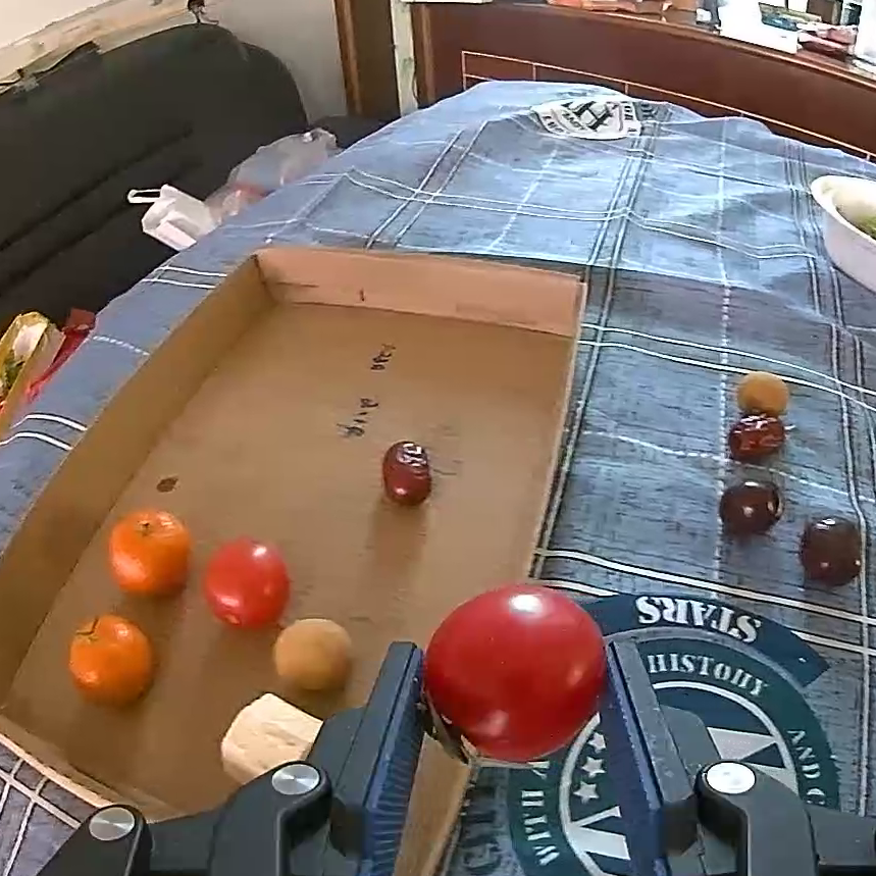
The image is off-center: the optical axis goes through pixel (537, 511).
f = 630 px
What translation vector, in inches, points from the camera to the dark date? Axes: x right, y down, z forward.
(-1.7, -0.4, 10.0)
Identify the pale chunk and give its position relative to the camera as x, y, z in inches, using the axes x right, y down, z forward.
(-2.9, 2.8, 6.7)
